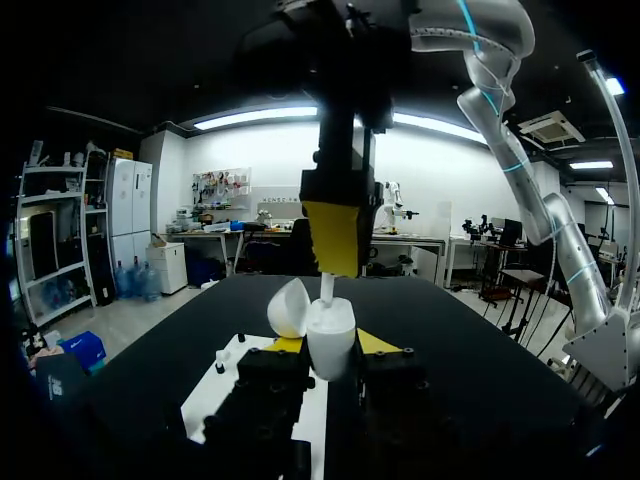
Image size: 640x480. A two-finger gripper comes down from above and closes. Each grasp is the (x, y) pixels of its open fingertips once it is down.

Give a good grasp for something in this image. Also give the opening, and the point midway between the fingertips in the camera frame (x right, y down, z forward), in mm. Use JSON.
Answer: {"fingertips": [[209, 371], [235, 363]], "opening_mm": 38, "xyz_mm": [-143, 148, 212]}

